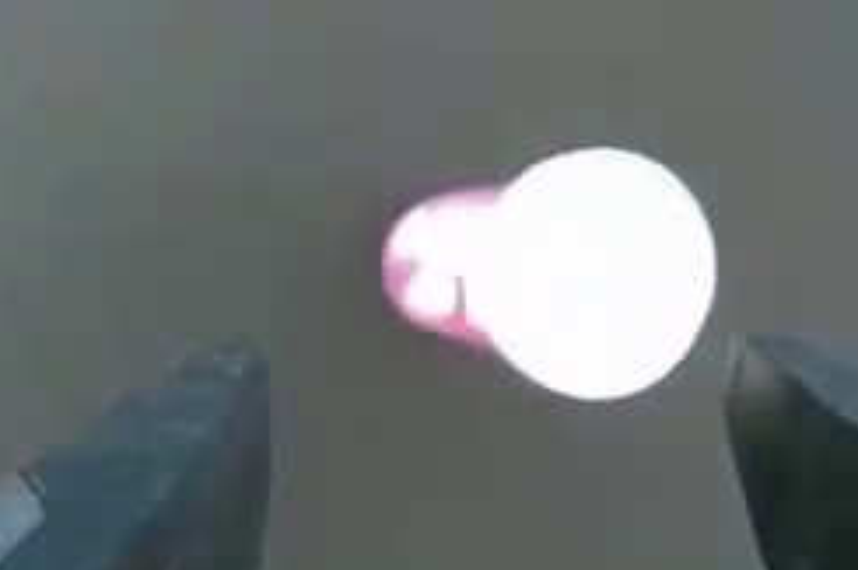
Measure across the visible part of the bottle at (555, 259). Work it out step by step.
Real span ≈ 2.5 cm
Edge pixels: (506, 361), (610, 148)
Span in pixels = √((610 - 506)² + (361 - 148)²) = 237 px
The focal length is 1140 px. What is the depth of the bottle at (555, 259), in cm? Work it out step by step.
Depth = focal length · real span / span in pixels = 1140 · 2.5 / 237 = 12.0 cm
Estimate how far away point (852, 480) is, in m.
0.08
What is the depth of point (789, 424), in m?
0.09
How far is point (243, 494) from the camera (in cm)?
9.3
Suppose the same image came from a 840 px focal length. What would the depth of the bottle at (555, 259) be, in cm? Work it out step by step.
Depth = focal length · real span / span in pixels = 840 · 2.5 / 237 = 8.9 cm
